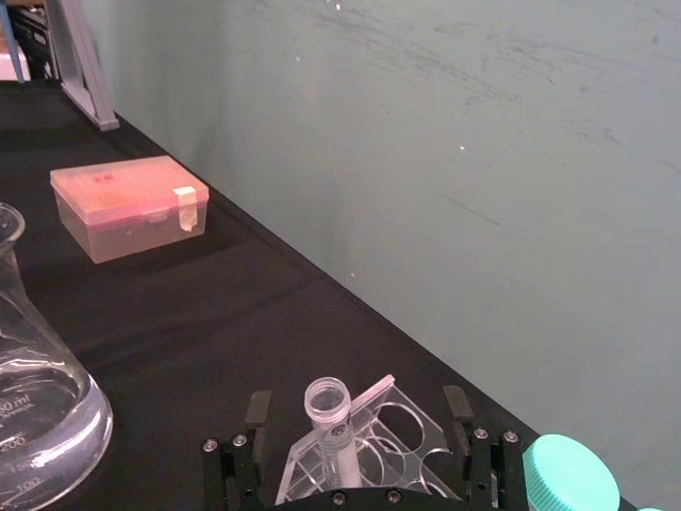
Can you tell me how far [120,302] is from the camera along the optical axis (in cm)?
34.6

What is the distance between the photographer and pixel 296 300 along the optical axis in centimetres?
39.5

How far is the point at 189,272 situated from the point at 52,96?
46.3cm

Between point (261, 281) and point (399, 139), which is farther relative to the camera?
point (399, 139)

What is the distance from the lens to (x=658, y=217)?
0.516 metres

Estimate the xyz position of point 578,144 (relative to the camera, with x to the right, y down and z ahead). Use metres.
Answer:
(0.319, -0.149, 0.553)

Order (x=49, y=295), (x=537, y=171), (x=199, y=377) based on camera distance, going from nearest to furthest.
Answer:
(x=199, y=377) → (x=49, y=295) → (x=537, y=171)

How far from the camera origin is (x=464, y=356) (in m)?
0.794

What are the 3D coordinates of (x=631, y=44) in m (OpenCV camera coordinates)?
(0.341, -0.247, 0.483)

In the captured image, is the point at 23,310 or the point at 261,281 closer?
the point at 23,310

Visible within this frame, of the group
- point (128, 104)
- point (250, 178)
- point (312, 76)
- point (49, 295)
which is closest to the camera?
point (49, 295)

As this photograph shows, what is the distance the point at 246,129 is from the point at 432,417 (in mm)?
857

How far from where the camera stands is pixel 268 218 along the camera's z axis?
41.78 inches

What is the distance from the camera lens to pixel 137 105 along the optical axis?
1353 millimetres

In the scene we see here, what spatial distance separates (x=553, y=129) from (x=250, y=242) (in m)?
0.435

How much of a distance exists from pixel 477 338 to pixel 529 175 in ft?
1.014

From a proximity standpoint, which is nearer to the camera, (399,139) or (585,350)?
(585,350)

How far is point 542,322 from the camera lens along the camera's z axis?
66.7cm

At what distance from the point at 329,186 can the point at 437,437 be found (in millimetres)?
706

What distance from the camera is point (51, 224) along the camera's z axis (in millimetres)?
404

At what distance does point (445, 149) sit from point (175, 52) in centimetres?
82.6

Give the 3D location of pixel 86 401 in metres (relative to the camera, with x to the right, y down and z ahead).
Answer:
(-0.137, 0.079, 0.225)

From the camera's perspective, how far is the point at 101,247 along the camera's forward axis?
36.6 centimetres
